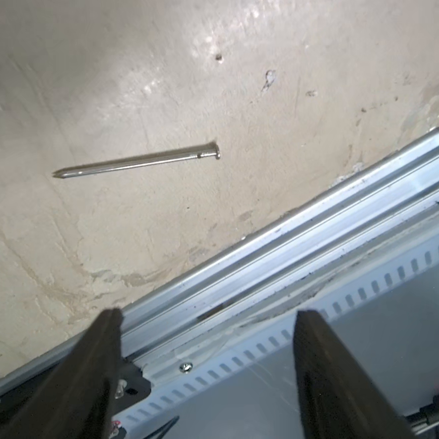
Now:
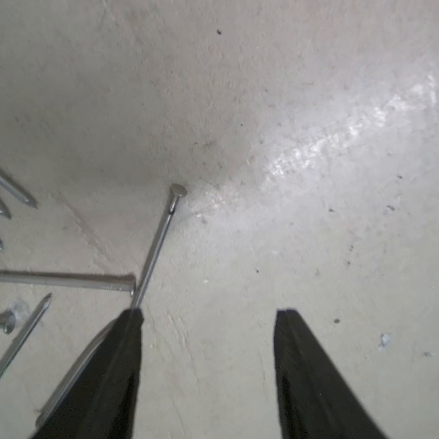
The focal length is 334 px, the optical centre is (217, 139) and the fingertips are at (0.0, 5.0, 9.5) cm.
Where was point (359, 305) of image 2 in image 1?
[242, 35]
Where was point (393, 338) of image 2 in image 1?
[278, 76]
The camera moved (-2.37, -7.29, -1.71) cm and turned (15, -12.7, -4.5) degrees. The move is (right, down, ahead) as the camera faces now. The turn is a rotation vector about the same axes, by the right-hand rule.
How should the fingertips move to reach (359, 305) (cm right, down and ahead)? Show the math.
In image 1: (242, 35)
Lens distortion: small, but non-square pixels can throw off triangulation
Depth: about 15.1 cm
Right of the camera: about 6.4 cm
Down from the camera: about 7.0 cm
Offset = (right, down, depth) - fingertips = (6.4, 7.0, 15.1) - (0.0, 5.0, 9.5) = (6.4, 2.0, 5.6) cm
Between the fingers? no
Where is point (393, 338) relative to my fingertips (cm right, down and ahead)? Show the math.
In image 1: (278, 76)
Lens distortion: small, but non-square pixels can throw off triangulation
Depth: about 15.8 cm
Right of the camera: about 8.4 cm
Down from the camera: about 8.8 cm
Offset = (right, down, depth) - fingertips = (8.4, 8.8, 15.8) - (0.0, 5.0, 9.5) = (8.4, 3.8, 6.3) cm
Between the fingers? no
